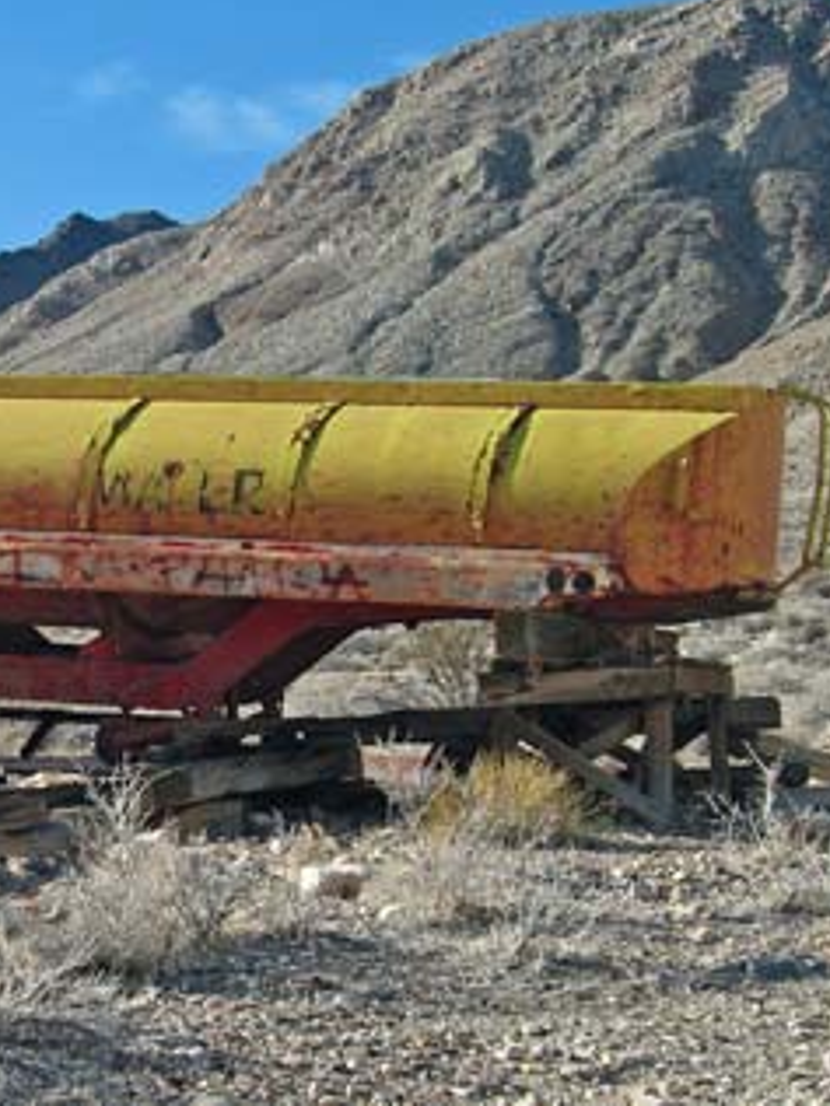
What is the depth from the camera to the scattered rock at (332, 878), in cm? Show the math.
Edges: (297, 877), (364, 882)
True size across the view ≈ 27.2 cm
Size in pixels = √((364 - 297)² + (882 - 877)²) = 67 px
Focal length ≈ 2220 px
Distance from the camera = focal length · true size / size in pixels = 2220 · 27.2 / 67 = 901.3 cm
